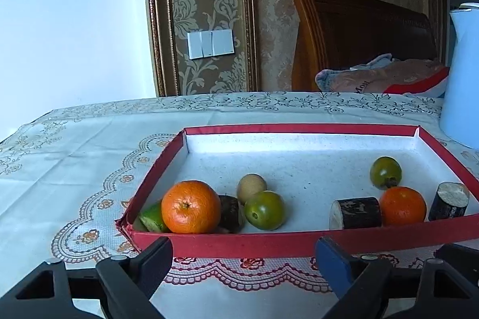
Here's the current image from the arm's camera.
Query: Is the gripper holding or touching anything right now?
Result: No, the gripper doesn't appear to be holding anything.
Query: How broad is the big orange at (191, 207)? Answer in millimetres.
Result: 43
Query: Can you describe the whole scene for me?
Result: A shallow white tray with a red rim sits on a pale, floral-patterned tablecloth, with orange and green round fruits, a small tan one and some dark chunks with pale cut ends inside. Dark gripper parts show along the bottom edge, and part of a light blue object stands at the right. Behind the table are a white light switch on patterned wallpaper, a dark wooden headboard and some folded fabric.
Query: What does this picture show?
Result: It shows a shallow red-edged tray with a white inside, holding fruit and a few dark-skinned chunks, on a table with a patterned cloth.
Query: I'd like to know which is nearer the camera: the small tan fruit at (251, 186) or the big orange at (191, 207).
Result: big orange
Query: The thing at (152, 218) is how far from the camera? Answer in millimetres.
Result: 220
